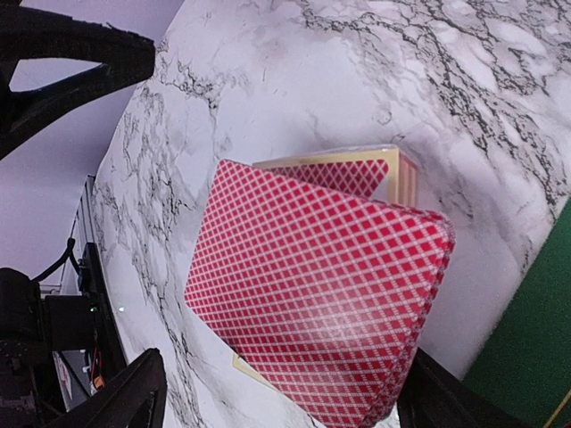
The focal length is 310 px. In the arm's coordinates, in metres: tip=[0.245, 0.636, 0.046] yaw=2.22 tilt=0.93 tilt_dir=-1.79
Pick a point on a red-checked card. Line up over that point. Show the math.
Red-checked card: at (314, 278)
Spot straight below the gripper: (281, 367)
Error right in the picture ≈ 0.019 m
Error up in the picture ≈ 0.031 m
Picture right, in the arm's axes = (cos(yaw), sin(yaw)) = (cos(2.22), sin(2.22)) = (-0.605, 0.797)
Picture up, in the arm's axes = (-sin(yaw), cos(yaw)) = (-0.797, -0.605)
Move = error right · picture right + error up · picture up = 0.019 · (-0.605, 0.797) + 0.031 · (-0.797, -0.605) = (-0.036, -0.004) m
New position = tip + move = (0.245, 0.636) + (-0.036, -0.004) = (0.209, 0.632) m
Distance to move = √((-0.036)² + (-0.004)²) = 0.036 m
Lined up before the move (within 0.02 m)? 0.036 ≥ 0.02, so no
